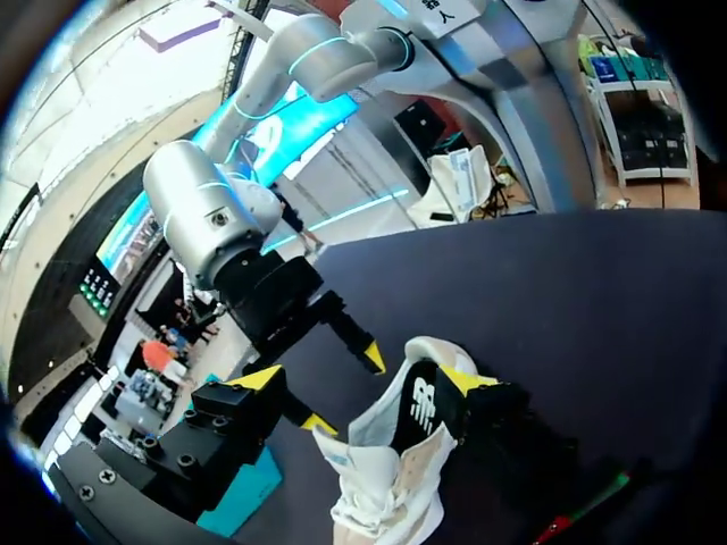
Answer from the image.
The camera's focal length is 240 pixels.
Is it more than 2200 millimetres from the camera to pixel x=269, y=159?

No

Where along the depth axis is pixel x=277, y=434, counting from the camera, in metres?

0.412 metres

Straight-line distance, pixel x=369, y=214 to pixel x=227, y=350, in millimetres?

3572 millimetres

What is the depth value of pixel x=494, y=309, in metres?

0.309 metres

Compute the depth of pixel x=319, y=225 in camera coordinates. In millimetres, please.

5116 millimetres

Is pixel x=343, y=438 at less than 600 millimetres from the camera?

Yes

